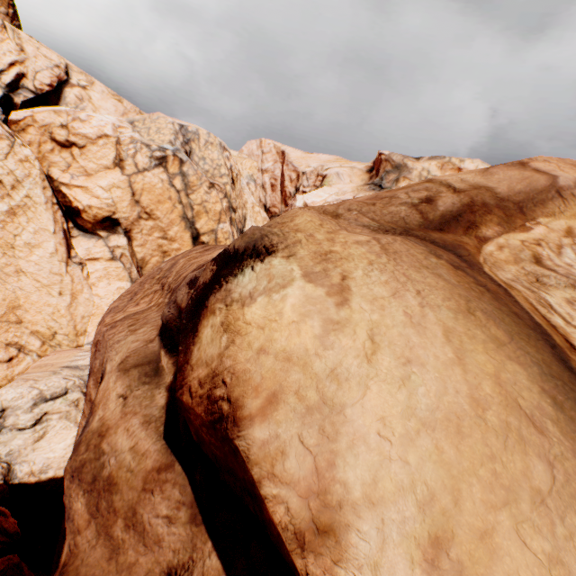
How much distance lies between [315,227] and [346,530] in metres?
2.81

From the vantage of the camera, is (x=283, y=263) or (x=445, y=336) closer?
(x=445, y=336)

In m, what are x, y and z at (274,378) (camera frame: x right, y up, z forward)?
(-0.09, -0.59, 1.88)

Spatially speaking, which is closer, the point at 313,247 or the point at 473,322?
the point at 473,322

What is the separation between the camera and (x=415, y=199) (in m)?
5.27

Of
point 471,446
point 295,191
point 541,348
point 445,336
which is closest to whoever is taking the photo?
point 471,446

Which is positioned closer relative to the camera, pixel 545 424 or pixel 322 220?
pixel 545 424

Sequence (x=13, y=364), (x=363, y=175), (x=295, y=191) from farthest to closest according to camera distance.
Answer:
(x=295, y=191) > (x=363, y=175) > (x=13, y=364)

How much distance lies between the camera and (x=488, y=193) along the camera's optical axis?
4.95 m

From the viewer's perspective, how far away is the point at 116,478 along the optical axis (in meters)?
3.87

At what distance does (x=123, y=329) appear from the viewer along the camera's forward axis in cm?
682

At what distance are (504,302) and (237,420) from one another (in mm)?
2646

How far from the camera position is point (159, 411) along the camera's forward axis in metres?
4.53

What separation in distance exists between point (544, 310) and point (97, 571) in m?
5.77

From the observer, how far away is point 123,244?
24828mm

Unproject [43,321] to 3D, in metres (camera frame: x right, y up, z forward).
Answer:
(-16.07, -2.22, 18.94)

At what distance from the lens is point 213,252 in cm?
803

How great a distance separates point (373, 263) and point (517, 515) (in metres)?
1.96

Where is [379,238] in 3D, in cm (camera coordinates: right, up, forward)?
(105, 57, 331)

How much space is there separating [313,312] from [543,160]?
8.61m

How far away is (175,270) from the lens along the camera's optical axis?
26.2 feet

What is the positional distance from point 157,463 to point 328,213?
4.58 metres

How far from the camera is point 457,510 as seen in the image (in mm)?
1342
